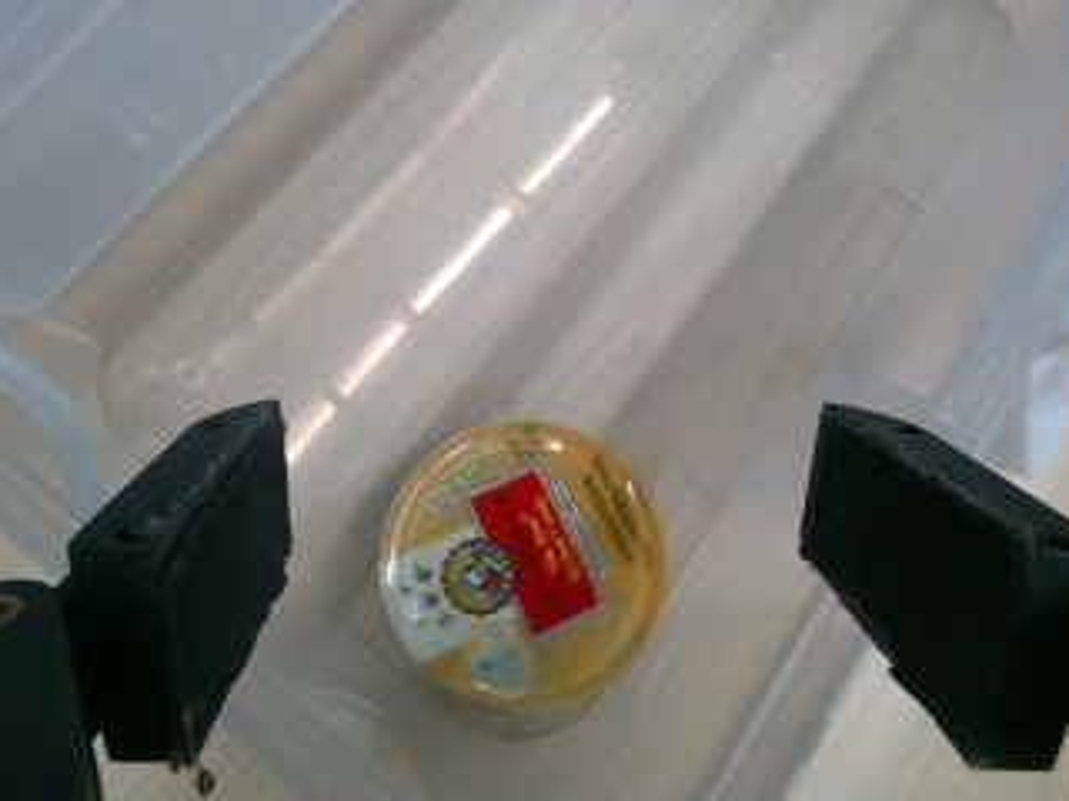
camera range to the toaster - Toaster not visible
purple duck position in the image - Not visible
